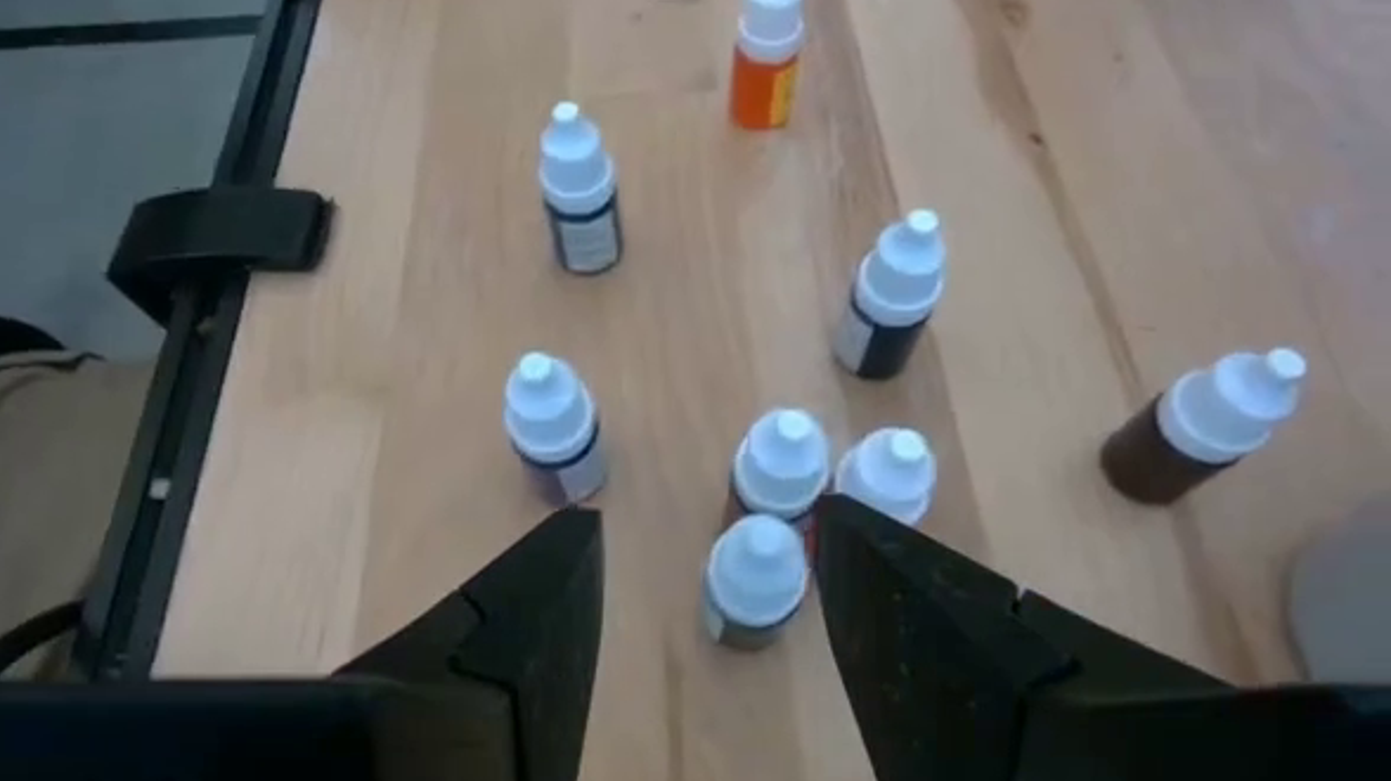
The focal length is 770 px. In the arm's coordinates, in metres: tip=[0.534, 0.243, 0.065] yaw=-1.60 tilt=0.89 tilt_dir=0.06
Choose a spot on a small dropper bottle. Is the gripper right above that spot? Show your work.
Small dropper bottle: at (1205, 424)
Spot straight below the gripper: (716, 579)
Gap right in the image ≈ 0.095 m
Gap up in the image ≈ 0.030 m
Image right, in the arm's axes = (cos(yaw), sin(yaw)) = (cos(-1.60), sin(-1.60)) = (-0.029, -1.000)
Image up, in the arm's axes = (-sin(yaw), cos(yaw)) = (1.000, -0.029)
Move = gap right * image right + gap up * image up = 0.095 * (-0.029, -1.000) + 0.030 * (1.000, -0.029) = (0.027, -0.096) m
Target = tip + move = (0.534, 0.243) + (0.027, -0.096) = (0.561, 0.147) m
Length of the move = sqrt(0.027^2 + (-0.096)^2) = 0.100 m
Lined up (within 0.02 m)? 0.100 >= 0.02, so no
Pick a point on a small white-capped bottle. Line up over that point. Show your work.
Small white-capped bottle: at (900, 280)
Spot straight below the gripper: (716, 579)
Gap right in the image ≈ 0.041 m
Gap up in the image ≈ 0.061 m
Image right, in the arm's axes = (cos(yaw), sin(yaw)) = (cos(-1.60), sin(-1.60)) = (-0.029, -1.000)
Image up, in the arm's axes = (-sin(yaw), cos(yaw)) = (1.000, -0.029)
Move = gap right * image right + gap up * image up = 0.041 * (-0.029, -1.000) + 0.061 * (1.000, -0.029) = (0.060, -0.043) m
Target = tip + move = (0.534, 0.243) + (0.060, -0.043) = (0.594, 0.200) m
Length of the move = sqrt(0.060^2 + (-0.043)^2) = 0.074 m
Lined up already (within 0.02 m)? 0.074 >= 0.02, so no
